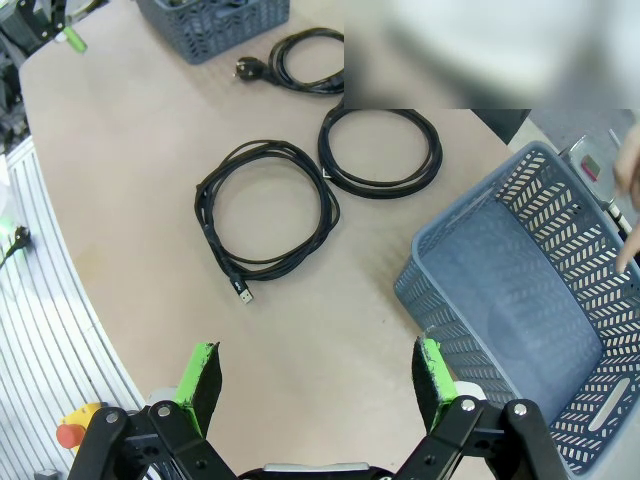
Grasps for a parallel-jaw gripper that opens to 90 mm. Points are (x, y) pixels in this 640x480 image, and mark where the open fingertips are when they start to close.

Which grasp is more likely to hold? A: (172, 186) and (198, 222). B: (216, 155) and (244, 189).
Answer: B

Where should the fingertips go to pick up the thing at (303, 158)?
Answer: [[203, 253], [228, 234]]

